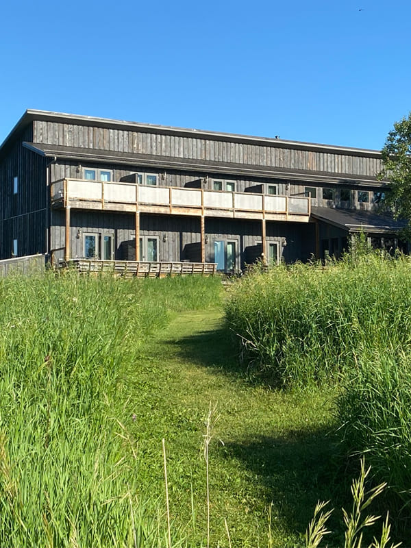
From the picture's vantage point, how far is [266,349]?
9.85 m

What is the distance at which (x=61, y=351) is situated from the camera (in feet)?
22.8

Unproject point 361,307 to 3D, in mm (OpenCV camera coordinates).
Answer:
(2387, 509, 9469)

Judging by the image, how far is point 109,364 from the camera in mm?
7344

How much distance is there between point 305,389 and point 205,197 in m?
20.6

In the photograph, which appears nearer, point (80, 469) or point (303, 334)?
point (80, 469)

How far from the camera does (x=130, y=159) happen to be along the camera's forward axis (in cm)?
2856

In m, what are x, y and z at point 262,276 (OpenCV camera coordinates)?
(1.22, 0.05, 13.15)

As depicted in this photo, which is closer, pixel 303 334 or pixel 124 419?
pixel 124 419

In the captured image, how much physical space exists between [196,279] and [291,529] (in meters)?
17.3

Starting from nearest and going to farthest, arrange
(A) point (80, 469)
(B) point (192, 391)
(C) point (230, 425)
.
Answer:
1. (A) point (80, 469)
2. (C) point (230, 425)
3. (B) point (192, 391)

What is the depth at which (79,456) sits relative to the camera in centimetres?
405

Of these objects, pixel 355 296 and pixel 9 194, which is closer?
pixel 355 296

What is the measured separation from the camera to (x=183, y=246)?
3030 cm

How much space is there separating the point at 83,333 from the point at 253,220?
25.2 metres

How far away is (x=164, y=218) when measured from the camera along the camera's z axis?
29.8 meters

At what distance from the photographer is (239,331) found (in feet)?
36.3

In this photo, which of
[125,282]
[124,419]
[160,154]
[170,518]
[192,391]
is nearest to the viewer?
[170,518]

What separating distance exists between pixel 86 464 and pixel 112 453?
0.78 metres

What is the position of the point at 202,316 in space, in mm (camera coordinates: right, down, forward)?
(-87, 1205, 17406)

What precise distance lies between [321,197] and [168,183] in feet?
31.5

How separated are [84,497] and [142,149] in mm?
28882

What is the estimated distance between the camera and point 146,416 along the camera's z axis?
793cm
